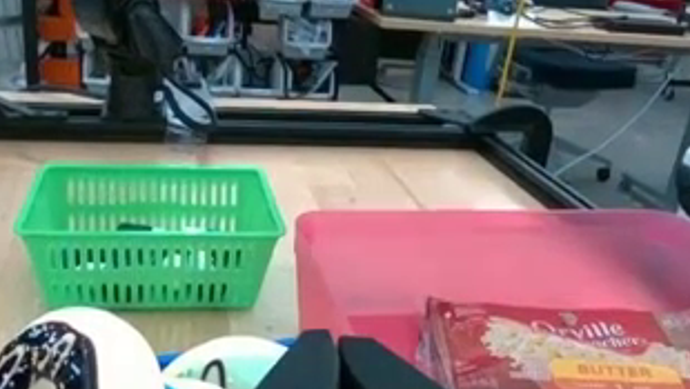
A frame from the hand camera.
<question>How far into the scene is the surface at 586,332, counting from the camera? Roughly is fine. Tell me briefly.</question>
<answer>The z-distance from the camera to the surface at 586,332 is 37 centimetres.</answer>
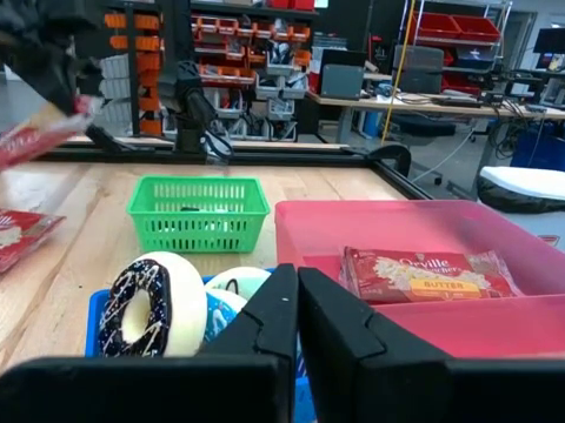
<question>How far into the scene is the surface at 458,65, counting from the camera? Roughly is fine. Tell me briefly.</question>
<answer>The z-distance from the camera to the surface at 458,65 is 329 centimetres.</answer>
